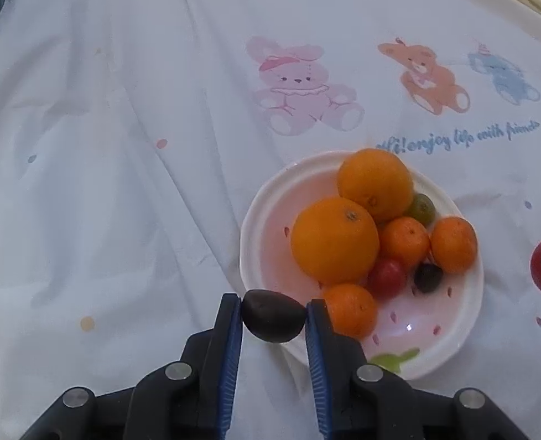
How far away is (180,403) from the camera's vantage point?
2.77 inches

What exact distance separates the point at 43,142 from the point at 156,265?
0.590 ft

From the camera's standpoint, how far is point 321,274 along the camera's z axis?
22.9 cm

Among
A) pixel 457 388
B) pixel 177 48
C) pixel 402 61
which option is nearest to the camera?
pixel 457 388

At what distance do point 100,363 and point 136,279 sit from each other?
0.06m

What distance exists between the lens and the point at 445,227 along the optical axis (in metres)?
0.23

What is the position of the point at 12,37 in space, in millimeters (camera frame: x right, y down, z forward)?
(-291, -206, 261)

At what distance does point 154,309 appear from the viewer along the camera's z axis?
0.21m

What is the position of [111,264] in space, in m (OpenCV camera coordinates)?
(-0.113, 0.031, 0.223)

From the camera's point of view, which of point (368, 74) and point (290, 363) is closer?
point (290, 363)

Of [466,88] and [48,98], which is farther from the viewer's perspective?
[466,88]

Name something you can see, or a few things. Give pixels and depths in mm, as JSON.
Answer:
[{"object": "small dark fruit", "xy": [428, 278], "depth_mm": 244}, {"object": "pink rabbit", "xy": [303, 88], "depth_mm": 348}, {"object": "dark purple plum", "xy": [273, 324], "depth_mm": 113}]

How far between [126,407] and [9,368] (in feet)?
0.64

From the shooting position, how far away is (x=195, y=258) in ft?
0.79

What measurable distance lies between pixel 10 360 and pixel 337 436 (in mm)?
236

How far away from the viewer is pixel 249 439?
0.18 metres

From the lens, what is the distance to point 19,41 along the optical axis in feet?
0.88

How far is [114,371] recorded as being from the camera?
0.611 feet
